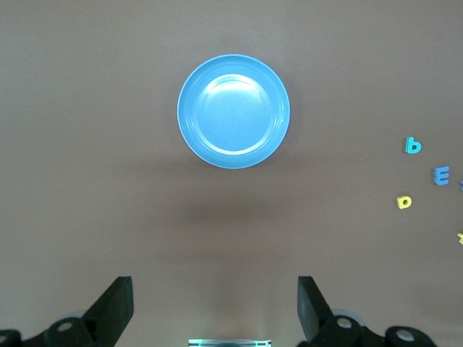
From the end effector fingertips to the blue plate at <234, 105> it is 39.0 centimetres.
